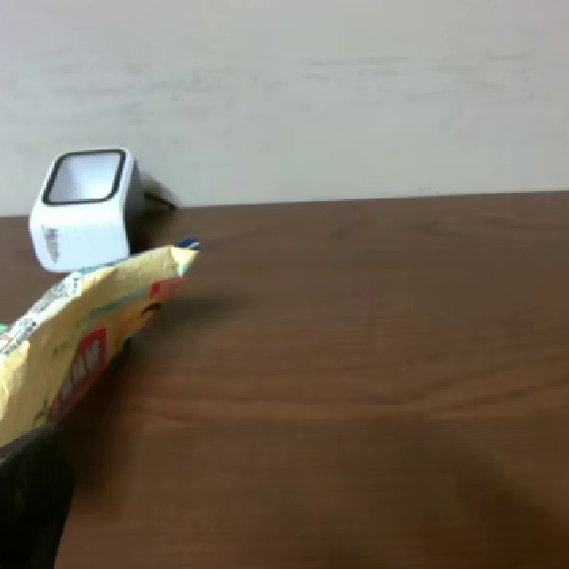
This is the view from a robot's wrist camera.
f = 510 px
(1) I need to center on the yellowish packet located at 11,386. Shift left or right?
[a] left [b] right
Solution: a
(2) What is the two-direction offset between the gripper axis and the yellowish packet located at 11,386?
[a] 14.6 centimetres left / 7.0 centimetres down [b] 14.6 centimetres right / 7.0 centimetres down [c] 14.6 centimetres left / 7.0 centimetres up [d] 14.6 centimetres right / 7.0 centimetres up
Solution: a
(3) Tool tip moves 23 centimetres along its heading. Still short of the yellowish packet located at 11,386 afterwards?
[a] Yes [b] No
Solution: b
